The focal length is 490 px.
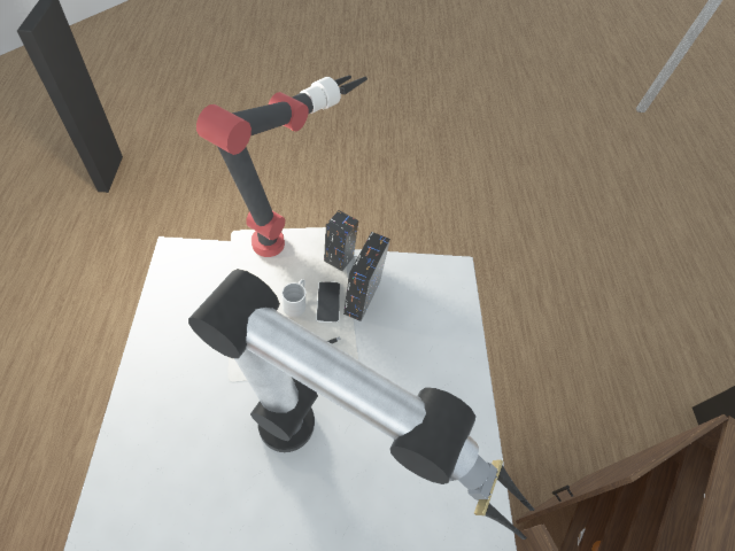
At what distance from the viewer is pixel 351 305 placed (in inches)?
55.48

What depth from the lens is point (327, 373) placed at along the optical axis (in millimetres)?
819

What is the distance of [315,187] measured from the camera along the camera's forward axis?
2.767m

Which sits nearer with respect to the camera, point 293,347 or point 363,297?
point 293,347

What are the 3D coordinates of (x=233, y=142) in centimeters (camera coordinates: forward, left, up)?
(106.9, 29.4, 29.1)

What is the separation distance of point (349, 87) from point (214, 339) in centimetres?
93.7

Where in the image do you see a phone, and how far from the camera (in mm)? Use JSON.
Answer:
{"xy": [327, 302], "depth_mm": 1476}

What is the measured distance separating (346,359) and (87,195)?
2.313 meters

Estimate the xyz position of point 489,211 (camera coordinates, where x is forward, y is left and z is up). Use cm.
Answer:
(280.8, -70.6, 36.8)

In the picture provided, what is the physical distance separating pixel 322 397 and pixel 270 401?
0.983 ft

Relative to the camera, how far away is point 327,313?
145.4 centimetres

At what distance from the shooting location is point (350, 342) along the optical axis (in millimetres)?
1418

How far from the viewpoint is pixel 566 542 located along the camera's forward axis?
1.863 metres

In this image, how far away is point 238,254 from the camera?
5.080 feet

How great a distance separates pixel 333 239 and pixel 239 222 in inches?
50.18

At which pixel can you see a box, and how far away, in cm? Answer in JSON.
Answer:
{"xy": [340, 240], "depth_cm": 143.4}

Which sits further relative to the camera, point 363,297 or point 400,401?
point 363,297

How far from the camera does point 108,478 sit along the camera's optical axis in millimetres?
1155

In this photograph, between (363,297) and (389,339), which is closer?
(363,297)

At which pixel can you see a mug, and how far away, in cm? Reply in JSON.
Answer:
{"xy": [294, 295], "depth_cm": 146.9}
